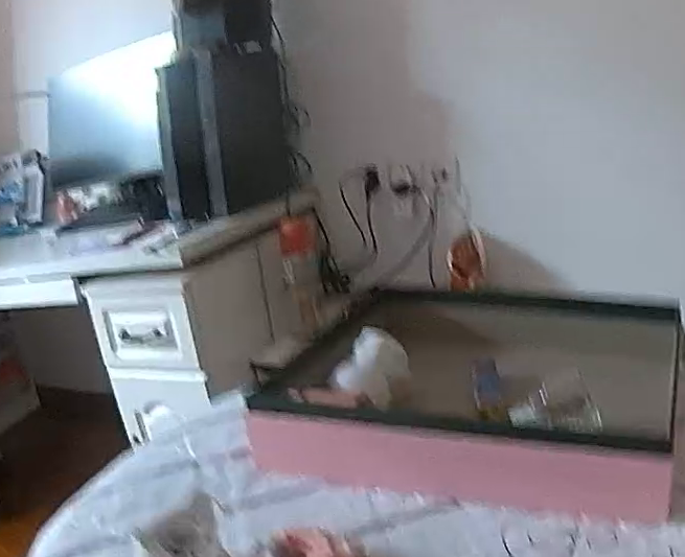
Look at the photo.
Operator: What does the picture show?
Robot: A blurry view of a room with a white desk holding a monitor and a black computer tower, and in front of it a shallow pink box with a dark rim containing a few small items.
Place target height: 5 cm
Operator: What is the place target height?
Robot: The place target height is 5 cm.
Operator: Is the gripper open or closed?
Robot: The gripper can't be clearly seen in this photo, so I can't tell.
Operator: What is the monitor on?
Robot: The monitor is on the white desk.
Operator: For the spot at [24, 44] and the pink box at [463, 465], whose distance to the camera is larger?
Robot: Of the spot at [24, 44] and the pink box at [463, 465], the one sitting further away is the spot at [24, 44].
